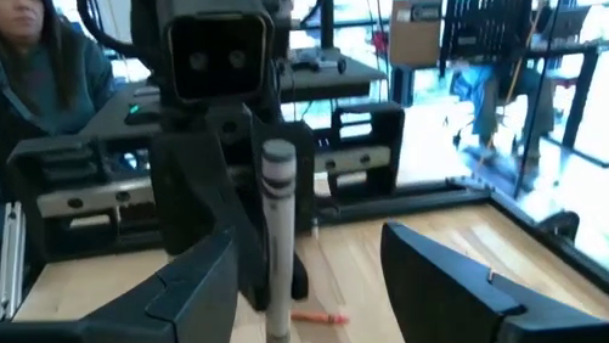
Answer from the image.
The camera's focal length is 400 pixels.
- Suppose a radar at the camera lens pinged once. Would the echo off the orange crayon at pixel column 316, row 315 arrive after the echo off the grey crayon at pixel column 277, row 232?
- Yes.
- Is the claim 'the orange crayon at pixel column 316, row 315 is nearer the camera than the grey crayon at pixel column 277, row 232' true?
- No.
